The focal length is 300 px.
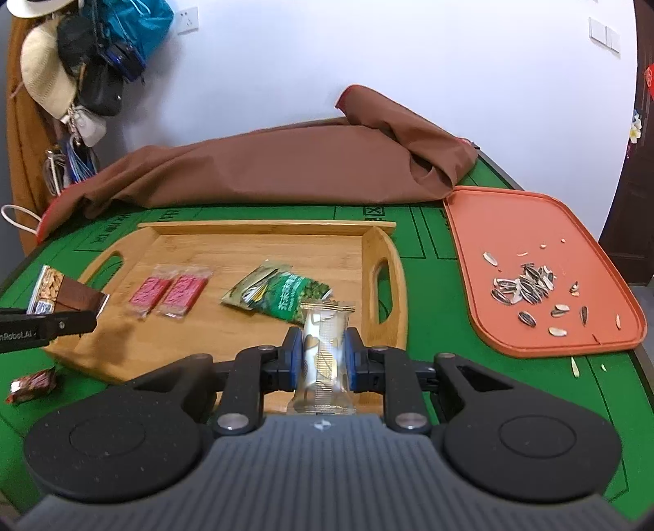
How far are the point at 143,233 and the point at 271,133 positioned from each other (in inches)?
11.85

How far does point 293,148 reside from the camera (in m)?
0.522

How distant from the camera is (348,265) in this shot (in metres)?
0.340

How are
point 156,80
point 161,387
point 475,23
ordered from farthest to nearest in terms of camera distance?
point 156,80
point 475,23
point 161,387

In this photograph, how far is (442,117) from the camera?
85.4cm

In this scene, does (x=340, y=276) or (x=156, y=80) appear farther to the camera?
(x=156, y=80)

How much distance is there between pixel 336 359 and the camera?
11.9 centimetres

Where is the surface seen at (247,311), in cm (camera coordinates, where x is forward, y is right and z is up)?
(28.8, -7.3, -5.0)

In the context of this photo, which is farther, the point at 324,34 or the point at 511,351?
the point at 324,34

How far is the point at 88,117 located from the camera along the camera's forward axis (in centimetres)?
60.6

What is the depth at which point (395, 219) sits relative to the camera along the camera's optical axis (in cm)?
43.9

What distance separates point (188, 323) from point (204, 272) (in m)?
0.073

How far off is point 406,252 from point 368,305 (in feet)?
0.407

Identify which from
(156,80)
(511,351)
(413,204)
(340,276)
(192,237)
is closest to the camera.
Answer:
(511,351)

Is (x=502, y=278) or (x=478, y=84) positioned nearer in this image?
(x=502, y=278)

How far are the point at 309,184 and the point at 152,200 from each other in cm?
30.5

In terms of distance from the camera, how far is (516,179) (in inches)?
36.47

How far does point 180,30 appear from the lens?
73.8 centimetres

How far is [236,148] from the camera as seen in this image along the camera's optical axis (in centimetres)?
50.9

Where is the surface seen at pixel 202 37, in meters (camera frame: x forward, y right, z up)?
(0.758, -0.400, 0.745)

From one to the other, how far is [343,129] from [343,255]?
34.1cm

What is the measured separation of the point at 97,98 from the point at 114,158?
0.547 m

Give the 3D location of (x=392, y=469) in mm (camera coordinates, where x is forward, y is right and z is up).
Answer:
(43, 12, -36)
